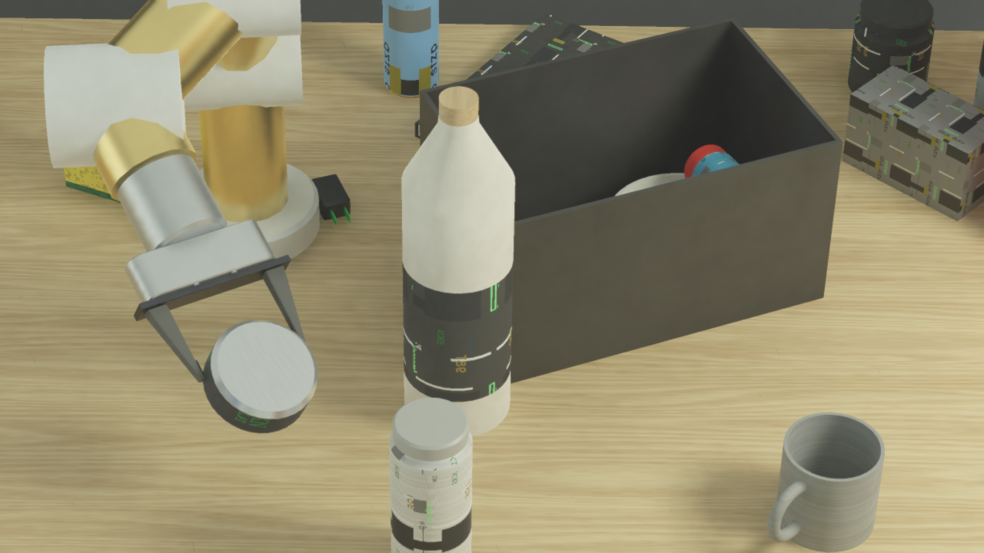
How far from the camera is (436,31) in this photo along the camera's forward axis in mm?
2441

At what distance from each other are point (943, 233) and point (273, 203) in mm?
604

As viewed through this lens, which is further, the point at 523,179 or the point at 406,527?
the point at 523,179

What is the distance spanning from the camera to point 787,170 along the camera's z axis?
2.139 meters

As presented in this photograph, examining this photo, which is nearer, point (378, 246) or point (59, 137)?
point (59, 137)

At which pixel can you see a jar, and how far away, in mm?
(891, 39), 2421 mm

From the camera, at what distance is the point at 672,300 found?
85.76 inches

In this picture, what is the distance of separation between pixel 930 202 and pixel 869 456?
401 millimetres

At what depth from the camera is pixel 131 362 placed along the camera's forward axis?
7.140 ft

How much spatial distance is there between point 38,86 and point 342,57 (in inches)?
11.67

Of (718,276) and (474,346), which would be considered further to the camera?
(718,276)

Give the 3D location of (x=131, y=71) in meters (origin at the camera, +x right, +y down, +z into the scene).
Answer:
(-0.284, -0.162, 2.022)

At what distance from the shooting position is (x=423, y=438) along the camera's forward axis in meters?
1.890

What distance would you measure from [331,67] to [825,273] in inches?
22.17

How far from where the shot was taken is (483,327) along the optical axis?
2.040 m

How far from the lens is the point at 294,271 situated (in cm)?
227.2

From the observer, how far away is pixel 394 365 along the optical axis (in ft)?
7.141

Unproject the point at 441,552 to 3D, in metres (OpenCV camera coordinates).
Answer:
(-0.038, 0.209, 1.950)

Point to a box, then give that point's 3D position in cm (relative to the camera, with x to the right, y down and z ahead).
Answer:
(918, 141), at (38.5, -12.2, 232.5)
